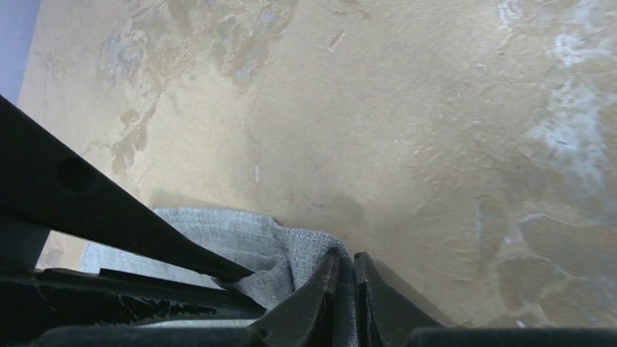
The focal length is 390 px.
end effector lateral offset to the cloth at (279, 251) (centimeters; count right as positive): -3
